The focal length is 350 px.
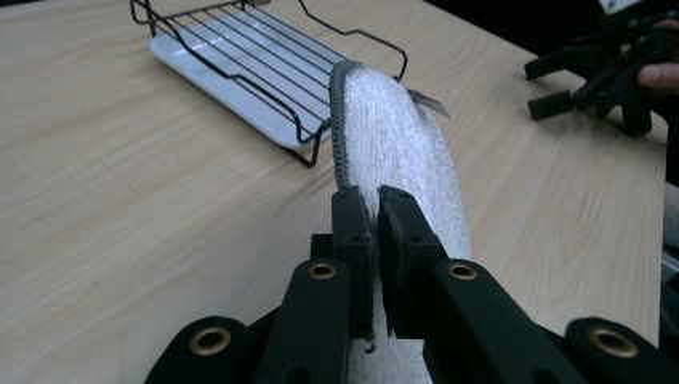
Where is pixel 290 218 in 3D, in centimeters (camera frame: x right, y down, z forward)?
(-3.4, 1.8, 23.8)

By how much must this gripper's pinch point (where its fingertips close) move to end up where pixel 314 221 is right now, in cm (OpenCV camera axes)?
(-2.7, 1.3, 12.7)

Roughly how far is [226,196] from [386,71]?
24.5cm

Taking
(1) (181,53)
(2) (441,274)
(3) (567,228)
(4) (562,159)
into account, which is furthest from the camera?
(4) (562,159)

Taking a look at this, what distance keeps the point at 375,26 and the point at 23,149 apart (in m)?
0.397

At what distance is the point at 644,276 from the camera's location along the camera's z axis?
27.1 centimetres

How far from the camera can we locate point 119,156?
243 mm

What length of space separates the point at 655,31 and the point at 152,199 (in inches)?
18.33

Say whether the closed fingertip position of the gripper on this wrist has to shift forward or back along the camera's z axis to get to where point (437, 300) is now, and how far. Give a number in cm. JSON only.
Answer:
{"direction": "back", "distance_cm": 4.4}

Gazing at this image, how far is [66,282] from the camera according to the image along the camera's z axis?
18.3cm

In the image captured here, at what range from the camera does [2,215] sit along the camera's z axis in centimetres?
20.0

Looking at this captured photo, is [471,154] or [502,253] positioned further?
[471,154]

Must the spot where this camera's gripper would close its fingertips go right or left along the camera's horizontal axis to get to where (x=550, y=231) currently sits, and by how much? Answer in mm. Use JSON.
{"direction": "right", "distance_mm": 162}

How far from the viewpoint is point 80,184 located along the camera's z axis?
22.3 cm

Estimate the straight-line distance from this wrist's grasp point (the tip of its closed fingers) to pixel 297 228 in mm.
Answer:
128

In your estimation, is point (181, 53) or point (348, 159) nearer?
point (348, 159)

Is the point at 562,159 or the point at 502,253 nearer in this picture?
the point at 502,253

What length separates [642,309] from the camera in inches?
9.82

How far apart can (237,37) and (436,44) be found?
26.1 cm

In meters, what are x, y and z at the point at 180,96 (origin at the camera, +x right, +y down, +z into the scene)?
(-0.136, -0.082, 0.296)

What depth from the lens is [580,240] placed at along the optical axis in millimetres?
281

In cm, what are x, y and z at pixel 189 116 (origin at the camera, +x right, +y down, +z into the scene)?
(-12.2, -6.2, 28.3)

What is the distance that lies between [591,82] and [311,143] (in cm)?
29.8

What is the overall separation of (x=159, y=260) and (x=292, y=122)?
149 mm

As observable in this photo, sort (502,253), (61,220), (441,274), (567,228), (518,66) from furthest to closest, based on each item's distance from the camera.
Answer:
(518,66)
(567,228)
(502,253)
(61,220)
(441,274)

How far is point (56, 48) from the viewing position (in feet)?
1.003

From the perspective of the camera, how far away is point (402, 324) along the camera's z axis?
81 millimetres
